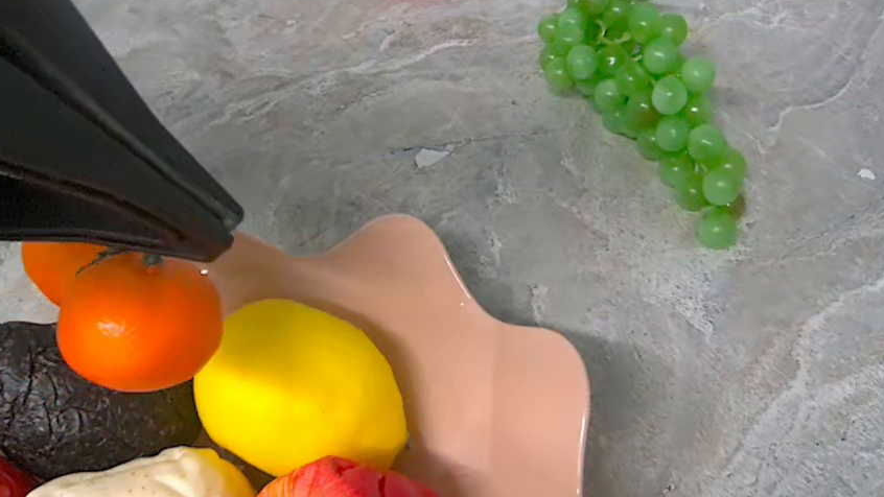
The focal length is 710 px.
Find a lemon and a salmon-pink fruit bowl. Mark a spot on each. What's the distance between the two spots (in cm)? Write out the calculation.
Lemon: at (299, 386), depth ≈ 25.5 cm
Salmon-pink fruit bowl: at (520, 421), depth ≈ 26.6 cm
Difference in the image plane ≈ 8.2 cm
Depth difference = 26.6 - 25.5 = 1.1 cm
Straight-line distance = sqrt(difference in the image plane^2 + depth difference^2) = sqrt(8.2^2 + 1.1^2) = 8.3 cm
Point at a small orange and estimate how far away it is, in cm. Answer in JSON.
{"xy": [139, 322], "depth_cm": 18.7}
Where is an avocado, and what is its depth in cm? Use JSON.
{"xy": [53, 407], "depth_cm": 23.8}
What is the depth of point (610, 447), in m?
0.303
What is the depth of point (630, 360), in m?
0.328
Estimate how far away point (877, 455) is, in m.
0.289
